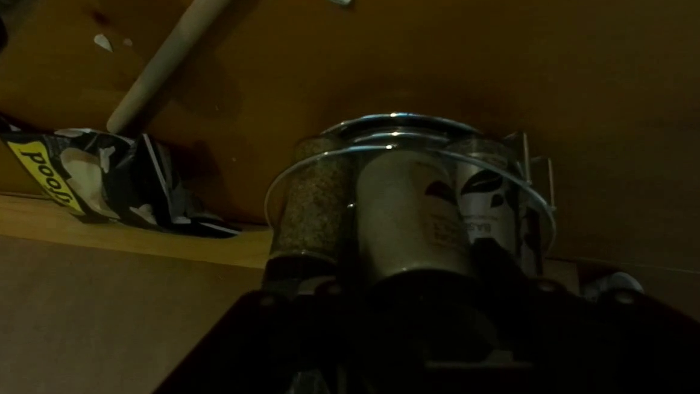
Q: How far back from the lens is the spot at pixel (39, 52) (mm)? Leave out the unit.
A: 258
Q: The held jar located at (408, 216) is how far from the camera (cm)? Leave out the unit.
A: 16
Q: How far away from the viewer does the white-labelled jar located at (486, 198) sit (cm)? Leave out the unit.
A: 20
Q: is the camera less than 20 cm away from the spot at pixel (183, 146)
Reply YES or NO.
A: NO.
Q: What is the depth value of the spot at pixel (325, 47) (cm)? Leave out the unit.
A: 22
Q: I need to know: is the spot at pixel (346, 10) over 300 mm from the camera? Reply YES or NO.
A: NO.
